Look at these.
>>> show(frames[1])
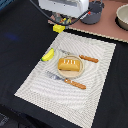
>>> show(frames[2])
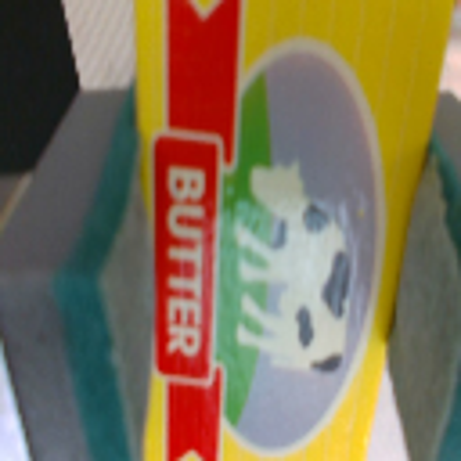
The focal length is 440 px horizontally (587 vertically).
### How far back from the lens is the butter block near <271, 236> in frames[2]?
71mm.

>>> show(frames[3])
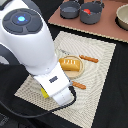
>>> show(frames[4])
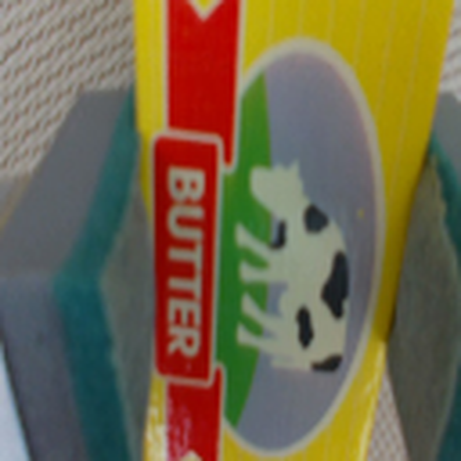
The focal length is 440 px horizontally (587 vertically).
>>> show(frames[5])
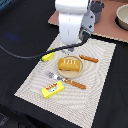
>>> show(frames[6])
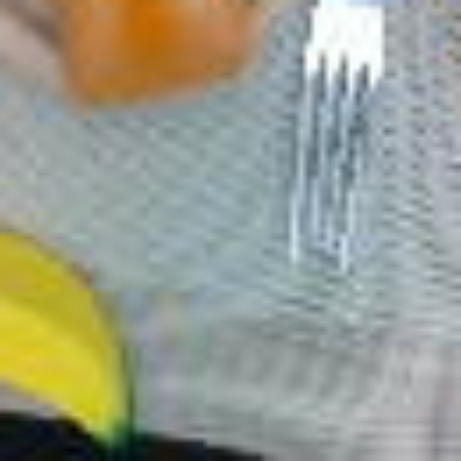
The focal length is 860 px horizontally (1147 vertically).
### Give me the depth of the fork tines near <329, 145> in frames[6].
258mm.

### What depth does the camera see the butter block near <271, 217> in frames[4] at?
66mm.

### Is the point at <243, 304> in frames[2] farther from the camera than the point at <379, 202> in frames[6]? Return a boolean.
False

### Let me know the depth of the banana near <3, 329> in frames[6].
254mm.

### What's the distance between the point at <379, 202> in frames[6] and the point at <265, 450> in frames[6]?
74mm.

